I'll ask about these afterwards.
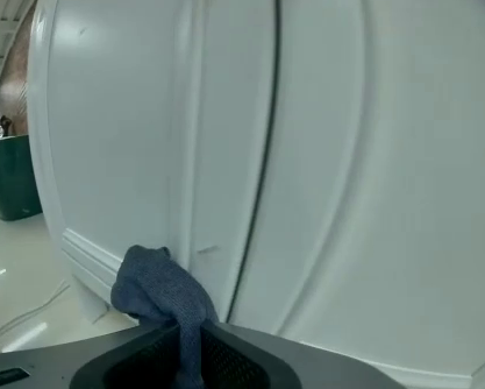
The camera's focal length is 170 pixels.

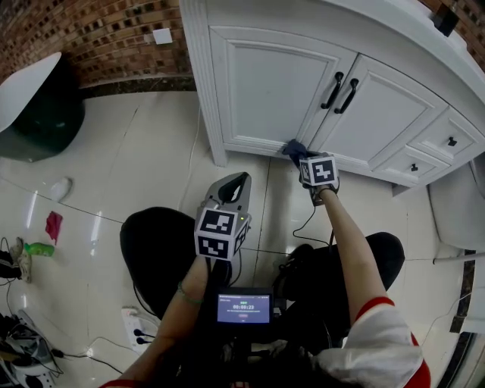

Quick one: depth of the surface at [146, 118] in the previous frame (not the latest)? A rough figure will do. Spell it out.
four inches
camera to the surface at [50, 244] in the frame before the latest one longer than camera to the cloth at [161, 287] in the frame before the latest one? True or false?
true
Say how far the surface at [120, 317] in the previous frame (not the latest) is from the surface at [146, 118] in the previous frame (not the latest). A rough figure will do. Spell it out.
eighteen inches
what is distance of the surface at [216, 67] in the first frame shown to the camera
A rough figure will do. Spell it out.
four inches
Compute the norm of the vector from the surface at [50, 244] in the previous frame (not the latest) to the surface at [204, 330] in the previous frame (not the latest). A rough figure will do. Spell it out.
thirty-five inches
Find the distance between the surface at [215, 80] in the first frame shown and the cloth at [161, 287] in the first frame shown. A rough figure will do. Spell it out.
five inches
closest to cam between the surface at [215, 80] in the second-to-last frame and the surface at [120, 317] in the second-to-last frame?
the surface at [215, 80] in the second-to-last frame
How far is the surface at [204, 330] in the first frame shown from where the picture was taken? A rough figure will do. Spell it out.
three inches
